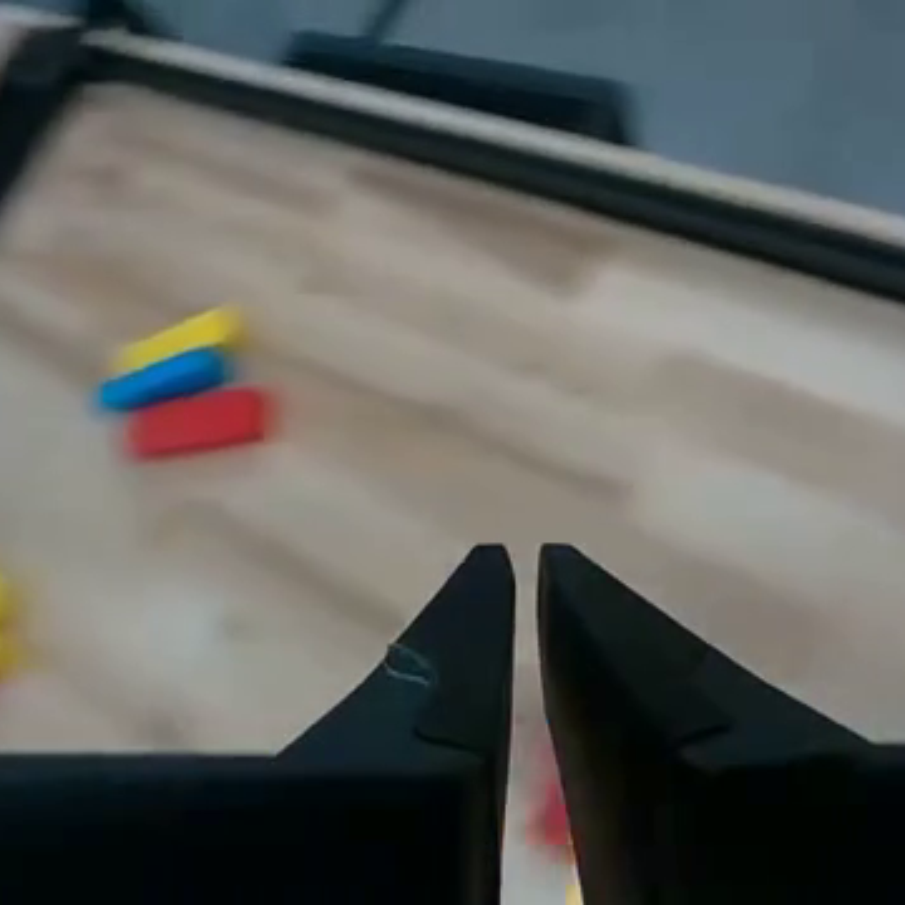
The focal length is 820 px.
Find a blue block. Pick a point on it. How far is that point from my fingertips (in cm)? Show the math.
Where the fingertips would meet: at (541, 584), depth ≈ 10.9 cm
Blue block: at (189, 373), depth ≈ 46.2 cm
Ahead = object depth - fingertip depth = 46.2 - 10.9 = 35.3 cm
Right of the fingertips ≈ -16.5 cm
Down from the fingertips ≈ -5.9 cm
Total distance = √(ahead² + right² + down²) = √(35.3² + (-16.5)² + (-5.9)²) = 39.4 cm
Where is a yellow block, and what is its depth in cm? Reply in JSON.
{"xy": [209, 328], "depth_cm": 47.5}
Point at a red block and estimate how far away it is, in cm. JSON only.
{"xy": [217, 418], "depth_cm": 45.5}
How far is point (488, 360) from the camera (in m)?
0.425
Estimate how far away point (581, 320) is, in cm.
41.4
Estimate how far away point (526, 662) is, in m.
0.367
